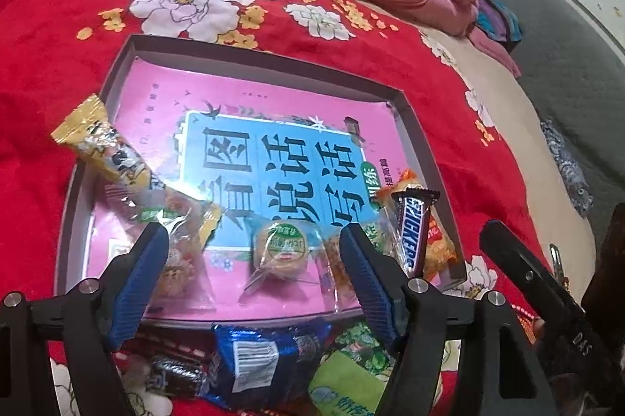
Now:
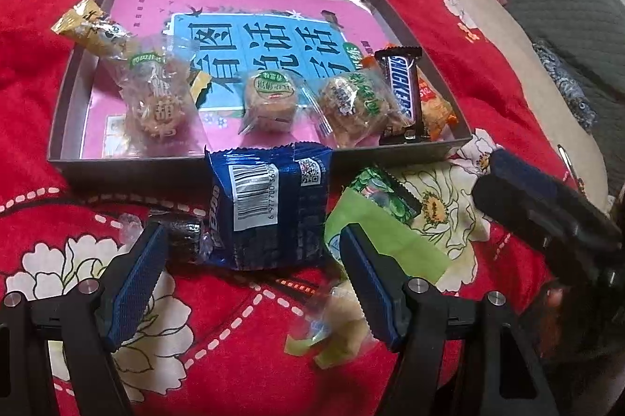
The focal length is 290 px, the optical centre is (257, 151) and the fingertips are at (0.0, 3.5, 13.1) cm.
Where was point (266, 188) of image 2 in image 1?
[266, 366]
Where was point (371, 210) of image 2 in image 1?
[352, 371]
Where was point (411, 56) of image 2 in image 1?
[427, 201]
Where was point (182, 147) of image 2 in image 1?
[188, 310]
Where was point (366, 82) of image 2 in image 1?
[378, 237]
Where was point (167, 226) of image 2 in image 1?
[170, 370]
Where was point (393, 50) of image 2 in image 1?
[411, 191]
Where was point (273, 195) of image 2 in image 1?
[270, 369]
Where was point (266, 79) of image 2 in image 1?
[280, 234]
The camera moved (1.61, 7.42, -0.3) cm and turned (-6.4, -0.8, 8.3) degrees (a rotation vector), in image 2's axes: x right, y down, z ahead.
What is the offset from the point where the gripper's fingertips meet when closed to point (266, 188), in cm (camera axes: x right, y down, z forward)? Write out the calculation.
Match in image 1: (266, 366)
Lens distortion: too large to triangulate
Depth ≈ 12.8 cm
Right of the camera = (x - centre x) × depth / focal length = (266 - 257) × 12.8 / 290 = 0.4 cm
Down from the camera = (y - centre y) × depth / focal length = (188 - 151) × 12.8 / 290 = 1.6 cm
Offset = (right, down, depth) - fingertips = (0.4, 1.6, 12.8) - (0.0, 3.5, 13.1) = (0.4, -1.9, -0.3) cm
Is that point where the fingertips would close? no
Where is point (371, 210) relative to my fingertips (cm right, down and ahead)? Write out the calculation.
Match in image 1: (352, 371)
Lens distortion: too large to triangulate
Depth ≈ 14.6 cm
Right of the camera ≈ 6.2 cm
Down from the camera ≈ 3.2 cm
Offset = (right, down, depth) - fingertips = (6.2, 3.2, 14.6) - (0.0, 3.5, 13.1) = (6.2, -0.3, 1.5) cm
Is that point where the fingertips would close? no
